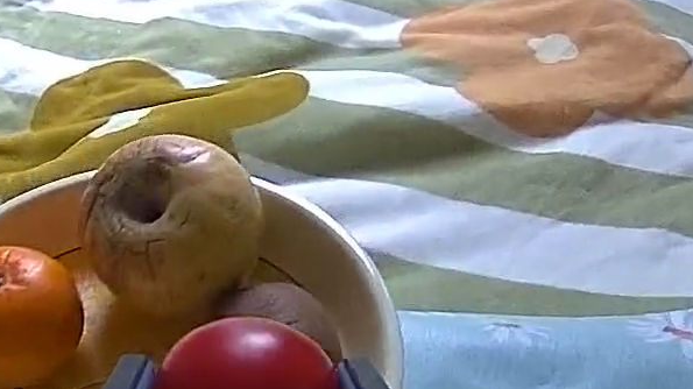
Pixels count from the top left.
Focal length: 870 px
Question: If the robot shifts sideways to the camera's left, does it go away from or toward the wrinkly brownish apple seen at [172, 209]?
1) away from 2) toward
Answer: 2

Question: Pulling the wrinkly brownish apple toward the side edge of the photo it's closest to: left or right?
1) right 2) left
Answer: 2

